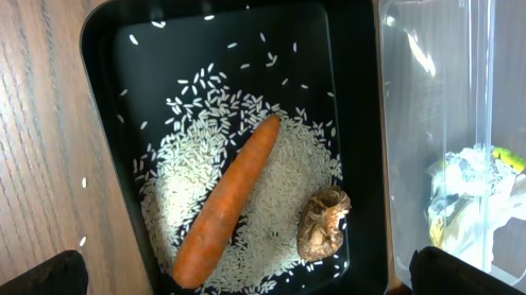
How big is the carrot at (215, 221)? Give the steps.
Physical size: about 13.2 cm
Edge pixels: (183, 287), (267, 118)
Size in pixels = sqrt((267 - 183)^2 + (287 - 118)^2) = 189 px
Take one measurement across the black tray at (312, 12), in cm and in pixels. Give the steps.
Physical size: about 19.1 cm
Edge pixels: (118, 176), (381, 149)
Size in pixels = sqrt((381 - 118)^2 + (176 - 149)^2) = 264 px
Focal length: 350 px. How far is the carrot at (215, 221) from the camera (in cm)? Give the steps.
Distance = focal length * physical size / size in pixels = 350 * 13.2 / 189 = 24.4 cm
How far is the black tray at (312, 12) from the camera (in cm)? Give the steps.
Distance = focal length * physical size / size in pixels = 350 * 19.1 / 264 = 25.3 cm
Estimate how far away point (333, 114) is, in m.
0.283
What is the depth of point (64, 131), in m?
0.210
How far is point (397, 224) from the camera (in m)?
0.346
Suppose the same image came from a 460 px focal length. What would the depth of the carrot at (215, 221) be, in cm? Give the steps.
Distance = focal length * physical size / size in pixels = 460 * 13.2 / 189 = 32.1 cm
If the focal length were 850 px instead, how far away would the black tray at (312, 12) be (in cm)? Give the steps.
Distance = focal length * physical size / size in pixels = 850 * 19.1 / 264 = 61.5 cm
